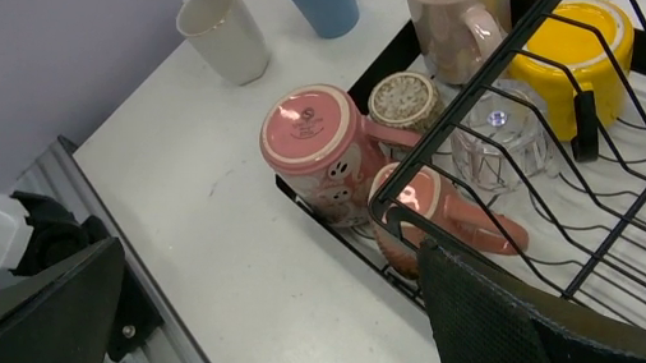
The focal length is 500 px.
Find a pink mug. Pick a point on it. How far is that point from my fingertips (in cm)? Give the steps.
Where the fingertips would meet: at (267, 231), depth ≈ 14.9 cm
Pink mug: at (317, 139), depth ≈ 39.4 cm
Ahead = object depth - fingertip depth = 39.4 - 14.9 = 24.5 cm
Right of the fingertips ≈ 3.7 cm
Down from the fingertips ≈ -4.2 cm
Distance = √(ahead² + right² + down²) = √(24.5² + 3.7² + (-4.2)²) = 25.1 cm
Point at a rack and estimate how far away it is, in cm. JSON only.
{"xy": [595, 214], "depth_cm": 40.4}
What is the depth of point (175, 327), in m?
0.535
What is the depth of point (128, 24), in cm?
75.6
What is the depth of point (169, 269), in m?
0.579
